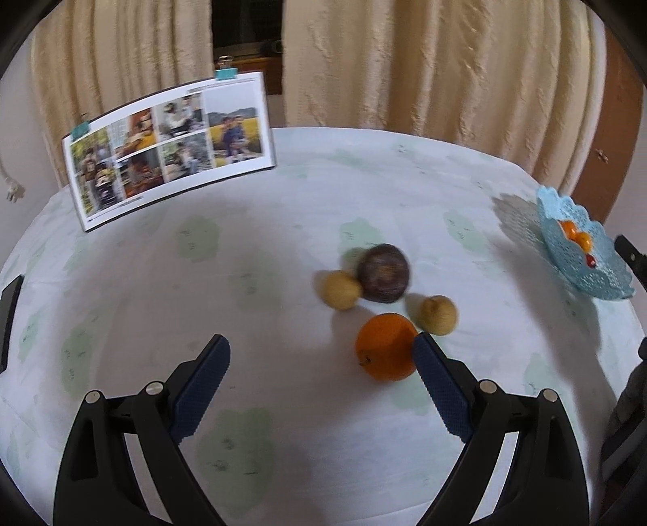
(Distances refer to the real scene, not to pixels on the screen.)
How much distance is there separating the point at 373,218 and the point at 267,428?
209 millimetres

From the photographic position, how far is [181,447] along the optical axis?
0.323 ft

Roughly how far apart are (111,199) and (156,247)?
133mm

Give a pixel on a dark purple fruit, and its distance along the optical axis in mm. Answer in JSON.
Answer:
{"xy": [383, 272], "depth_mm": 168}

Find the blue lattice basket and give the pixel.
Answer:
(582, 259)

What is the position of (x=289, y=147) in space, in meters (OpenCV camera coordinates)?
(-0.050, -0.191, 0.362)

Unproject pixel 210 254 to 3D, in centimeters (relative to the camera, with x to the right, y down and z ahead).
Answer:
(-9.7, -1.1, 20.4)

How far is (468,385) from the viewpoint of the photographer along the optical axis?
6.9cm

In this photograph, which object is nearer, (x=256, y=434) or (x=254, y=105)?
(x=256, y=434)

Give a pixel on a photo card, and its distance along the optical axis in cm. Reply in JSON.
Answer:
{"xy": [170, 142], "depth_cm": 24.3}

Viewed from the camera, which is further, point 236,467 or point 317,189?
point 317,189

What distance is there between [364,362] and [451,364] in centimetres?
5.6

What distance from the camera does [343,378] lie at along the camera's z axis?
138 millimetres

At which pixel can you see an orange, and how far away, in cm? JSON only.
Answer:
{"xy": [386, 347], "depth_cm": 12.0}

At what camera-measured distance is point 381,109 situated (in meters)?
0.600

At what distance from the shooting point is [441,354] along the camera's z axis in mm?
89

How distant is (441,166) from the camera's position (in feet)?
1.178

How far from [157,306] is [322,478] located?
0.167m

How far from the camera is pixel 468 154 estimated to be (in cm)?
40.7

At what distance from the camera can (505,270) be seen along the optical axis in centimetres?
20.3

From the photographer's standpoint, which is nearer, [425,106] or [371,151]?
[371,151]
